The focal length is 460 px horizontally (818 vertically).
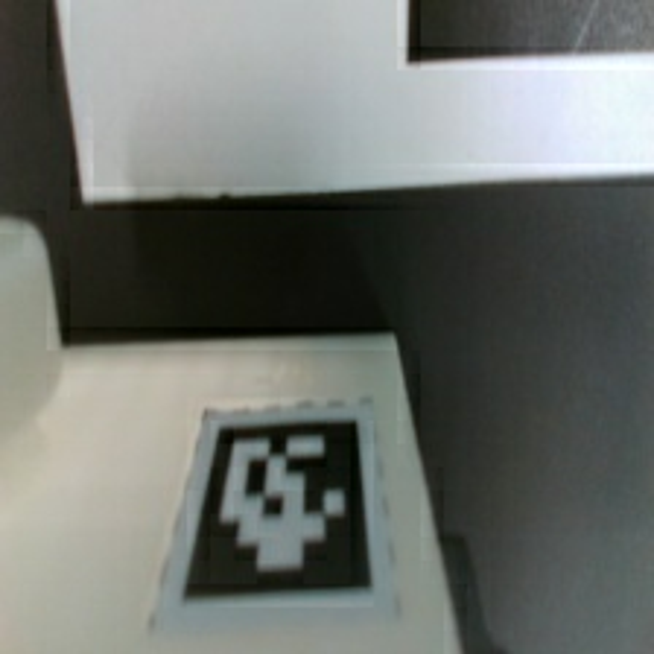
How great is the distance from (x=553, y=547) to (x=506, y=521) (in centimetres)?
1.1

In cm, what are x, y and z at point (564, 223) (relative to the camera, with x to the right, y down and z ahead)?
(3.9, -0.9, 7.8)

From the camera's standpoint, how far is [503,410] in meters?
0.09

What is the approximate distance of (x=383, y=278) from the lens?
0.08 m

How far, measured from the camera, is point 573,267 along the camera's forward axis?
3.14 inches

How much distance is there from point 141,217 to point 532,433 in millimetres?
73

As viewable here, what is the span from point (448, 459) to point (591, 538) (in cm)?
3.2

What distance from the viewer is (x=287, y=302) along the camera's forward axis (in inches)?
3.11

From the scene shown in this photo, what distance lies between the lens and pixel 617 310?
0.08 meters

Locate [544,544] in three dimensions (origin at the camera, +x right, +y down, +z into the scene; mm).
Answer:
(43, 25, 93)

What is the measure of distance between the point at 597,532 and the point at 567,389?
0.81 inches

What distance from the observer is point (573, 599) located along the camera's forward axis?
0.10 metres

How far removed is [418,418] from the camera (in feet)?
0.28

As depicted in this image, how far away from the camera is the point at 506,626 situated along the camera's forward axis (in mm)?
97

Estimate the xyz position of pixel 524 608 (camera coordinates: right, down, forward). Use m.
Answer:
(0.040, 0.033, 0.096)

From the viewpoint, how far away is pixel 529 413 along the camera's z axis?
86 mm

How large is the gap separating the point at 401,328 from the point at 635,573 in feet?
0.20
